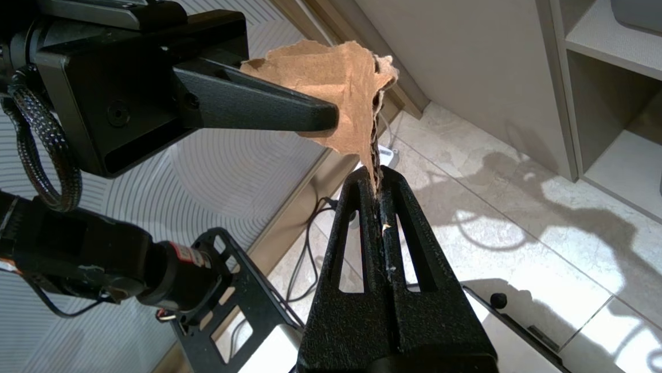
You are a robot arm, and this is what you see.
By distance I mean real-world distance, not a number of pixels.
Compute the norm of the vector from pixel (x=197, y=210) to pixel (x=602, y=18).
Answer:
823 millimetres.
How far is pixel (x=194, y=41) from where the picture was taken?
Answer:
170 millimetres.
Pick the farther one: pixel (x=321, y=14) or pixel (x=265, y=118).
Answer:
Pixel (x=321, y=14).
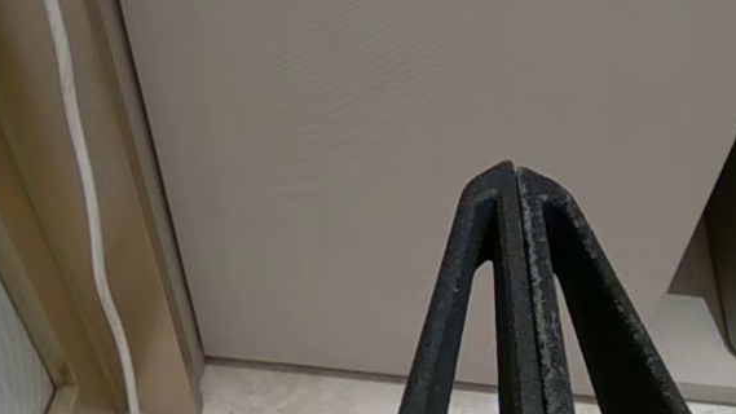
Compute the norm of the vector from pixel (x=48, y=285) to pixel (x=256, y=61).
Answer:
262 millimetres.
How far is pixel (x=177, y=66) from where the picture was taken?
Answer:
601 millimetres.
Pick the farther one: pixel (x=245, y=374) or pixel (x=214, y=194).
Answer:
Pixel (x=245, y=374).
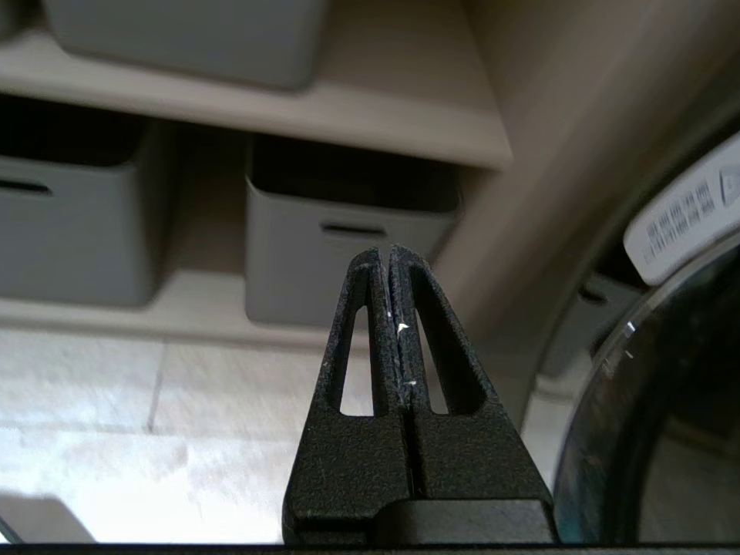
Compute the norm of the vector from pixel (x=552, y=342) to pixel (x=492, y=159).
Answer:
202 millimetres.
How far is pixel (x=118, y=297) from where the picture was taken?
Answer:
708 millimetres.
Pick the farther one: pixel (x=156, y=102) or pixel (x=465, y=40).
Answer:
Pixel (x=465, y=40).
